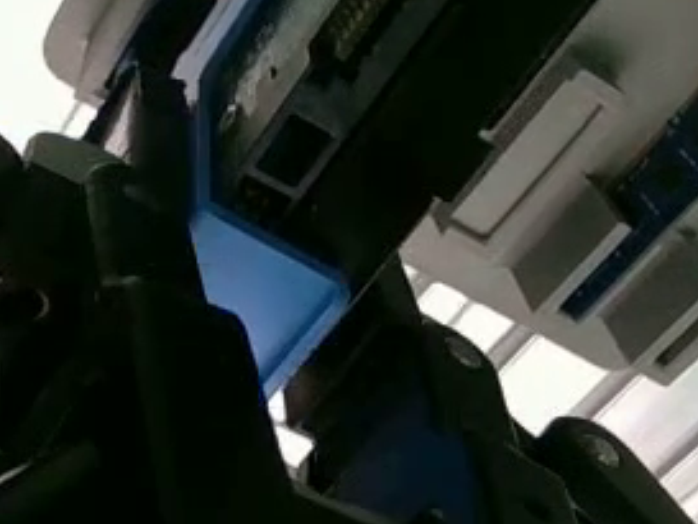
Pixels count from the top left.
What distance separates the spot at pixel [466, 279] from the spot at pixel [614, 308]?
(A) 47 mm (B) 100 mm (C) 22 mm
A
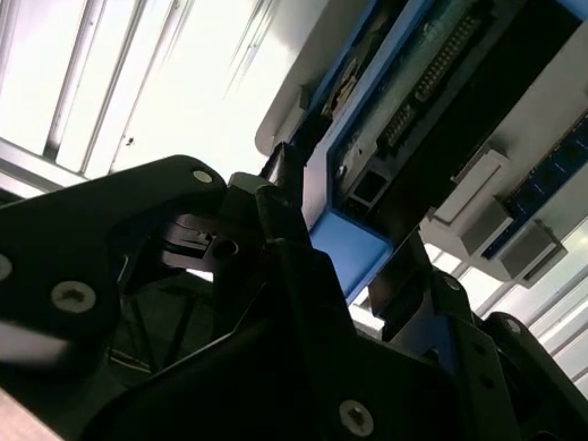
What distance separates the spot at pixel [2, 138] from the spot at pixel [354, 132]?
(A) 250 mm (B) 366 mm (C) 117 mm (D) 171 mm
A
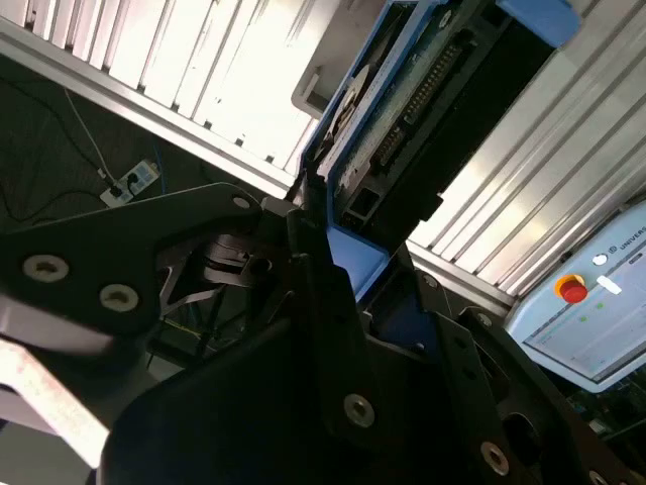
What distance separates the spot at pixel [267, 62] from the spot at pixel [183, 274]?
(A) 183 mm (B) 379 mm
B
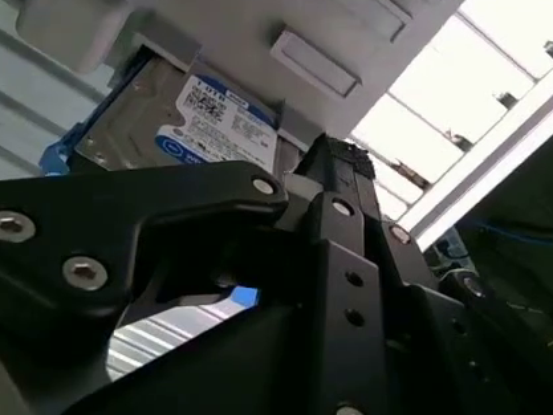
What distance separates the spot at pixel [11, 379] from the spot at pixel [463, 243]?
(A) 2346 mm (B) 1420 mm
B
